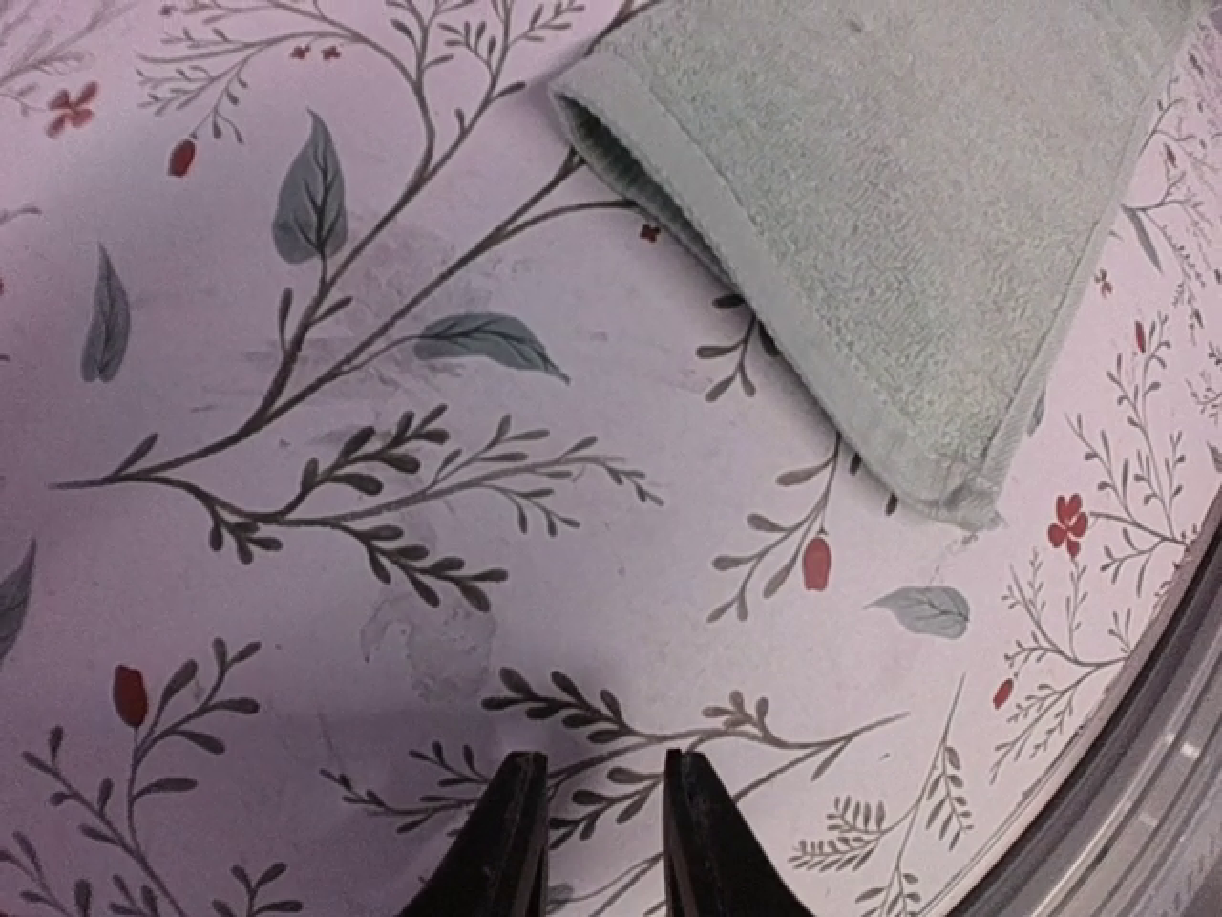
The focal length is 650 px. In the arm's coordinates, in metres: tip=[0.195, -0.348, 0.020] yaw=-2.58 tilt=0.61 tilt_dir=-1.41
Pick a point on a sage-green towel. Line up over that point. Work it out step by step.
Sage-green towel: at (902, 172)
Spot straight below the gripper: (584, 747)
Offset right in the image ≈ 0.077 m
Offset up in the image ≈ 0.123 m
Image right, in the arm's axes = (cos(yaw), sin(yaw)) = (cos(-2.58), sin(-2.58)) = (-0.846, -0.533)
Image up, in the arm's axes = (-sin(yaw), cos(yaw)) = (0.533, -0.846)
Move = offset right × image right + offset up × image up = 0.077 × (-0.846, -0.533) + 0.123 × (0.533, -0.846) = (0.000, -0.145) m
New position = tip + move = (0.195, -0.348) + (0.000, -0.145) = (0.195, -0.493) m
Distance to move = √(0.000² + (-0.145)²) = 0.145 m
Lined up before the move (within 0.02 m)? 0.145 ≥ 0.02, so no
